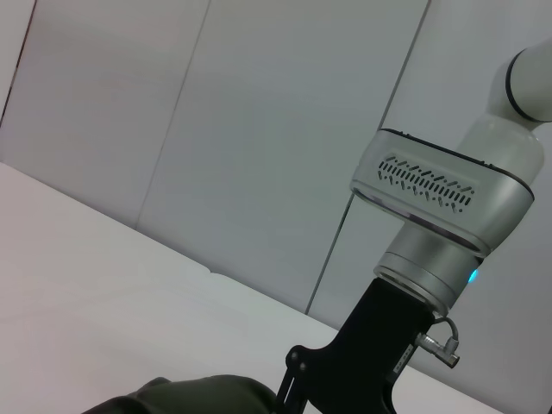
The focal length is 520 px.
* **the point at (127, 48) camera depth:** 102.9 cm
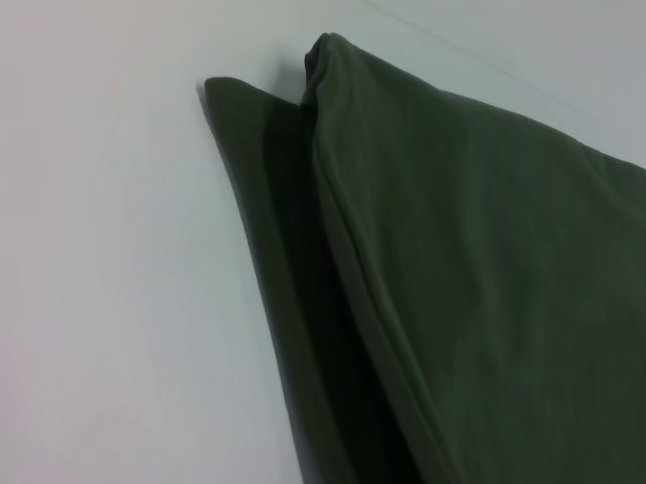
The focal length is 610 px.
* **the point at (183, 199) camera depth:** 22.0 cm
